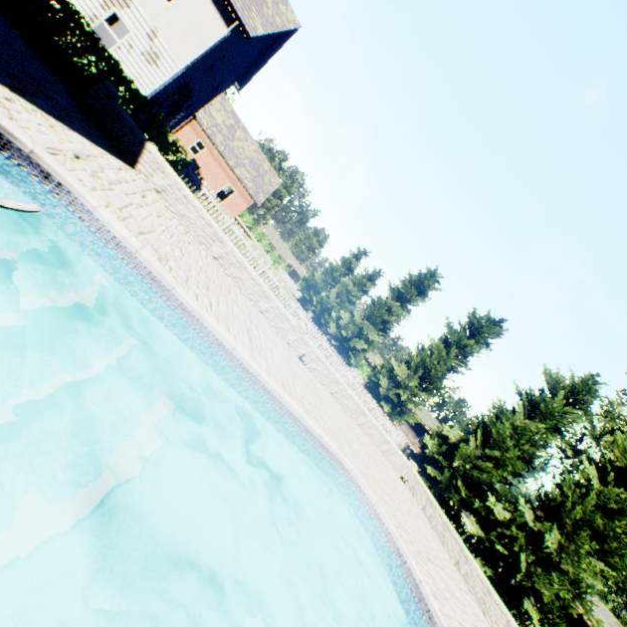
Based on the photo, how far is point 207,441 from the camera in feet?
23.9

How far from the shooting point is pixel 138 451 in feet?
20.0

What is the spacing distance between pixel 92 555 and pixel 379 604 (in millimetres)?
6681

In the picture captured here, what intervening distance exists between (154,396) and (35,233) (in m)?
3.50

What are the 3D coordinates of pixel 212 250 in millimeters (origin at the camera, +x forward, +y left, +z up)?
(10479, 3315, 2064)

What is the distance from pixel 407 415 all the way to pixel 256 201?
2792cm

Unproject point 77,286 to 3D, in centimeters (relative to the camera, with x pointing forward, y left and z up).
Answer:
(542, 401, 46)

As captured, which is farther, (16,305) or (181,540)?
(181,540)

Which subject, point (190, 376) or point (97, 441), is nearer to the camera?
point (97, 441)

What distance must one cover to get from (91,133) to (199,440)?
25.1ft

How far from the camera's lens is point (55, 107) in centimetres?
652

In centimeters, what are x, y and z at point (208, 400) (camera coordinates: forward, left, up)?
(688, 227, -189)

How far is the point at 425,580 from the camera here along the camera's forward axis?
777cm

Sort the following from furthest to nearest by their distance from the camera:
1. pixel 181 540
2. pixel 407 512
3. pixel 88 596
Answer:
1. pixel 407 512
2. pixel 181 540
3. pixel 88 596

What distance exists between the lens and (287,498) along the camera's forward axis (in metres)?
8.60

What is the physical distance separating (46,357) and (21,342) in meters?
0.36

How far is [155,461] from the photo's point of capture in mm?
6290

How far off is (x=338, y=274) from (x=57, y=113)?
3822 cm

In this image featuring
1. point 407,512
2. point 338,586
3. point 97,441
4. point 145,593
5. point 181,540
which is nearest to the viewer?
point 145,593

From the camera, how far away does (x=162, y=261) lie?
618 cm

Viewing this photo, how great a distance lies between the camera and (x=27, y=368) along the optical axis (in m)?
4.34

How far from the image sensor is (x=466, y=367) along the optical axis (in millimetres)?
22937

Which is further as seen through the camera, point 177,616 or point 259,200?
point 259,200
